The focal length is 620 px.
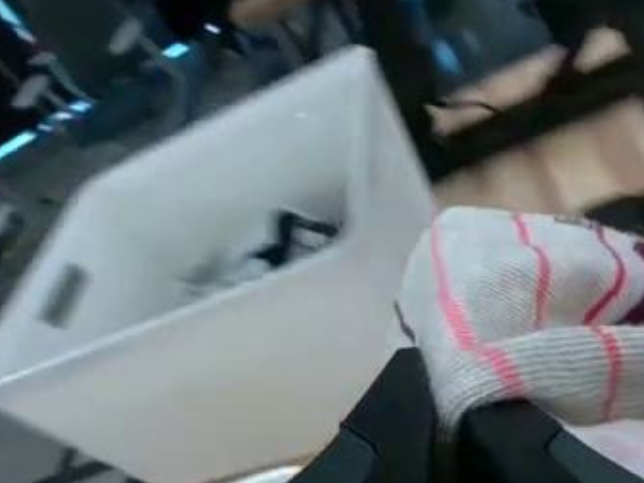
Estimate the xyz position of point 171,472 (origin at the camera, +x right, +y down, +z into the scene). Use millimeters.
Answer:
(-141, 219, 589)

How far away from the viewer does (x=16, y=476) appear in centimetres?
244.9

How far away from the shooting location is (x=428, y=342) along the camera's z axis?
9.9 centimetres

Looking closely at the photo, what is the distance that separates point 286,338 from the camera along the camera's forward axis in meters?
0.471

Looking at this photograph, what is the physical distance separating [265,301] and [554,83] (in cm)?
48.2

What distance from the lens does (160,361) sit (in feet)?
1.600

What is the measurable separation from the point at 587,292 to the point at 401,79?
59.5cm

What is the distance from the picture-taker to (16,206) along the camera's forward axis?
4.225 metres

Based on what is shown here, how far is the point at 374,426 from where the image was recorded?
0.073 metres

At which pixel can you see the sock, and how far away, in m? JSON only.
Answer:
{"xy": [581, 313], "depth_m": 0.102}

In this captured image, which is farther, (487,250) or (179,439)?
(179,439)

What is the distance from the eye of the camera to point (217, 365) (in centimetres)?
49.1

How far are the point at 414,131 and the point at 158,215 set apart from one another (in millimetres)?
311

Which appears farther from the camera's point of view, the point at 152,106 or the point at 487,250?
the point at 152,106

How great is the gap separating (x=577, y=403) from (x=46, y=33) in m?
3.929

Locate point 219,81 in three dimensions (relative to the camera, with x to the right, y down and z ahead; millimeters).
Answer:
(-579, -915, 3672)

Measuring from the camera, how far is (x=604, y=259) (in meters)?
0.104

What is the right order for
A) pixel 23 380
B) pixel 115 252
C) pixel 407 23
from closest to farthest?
1. pixel 23 380
2. pixel 407 23
3. pixel 115 252
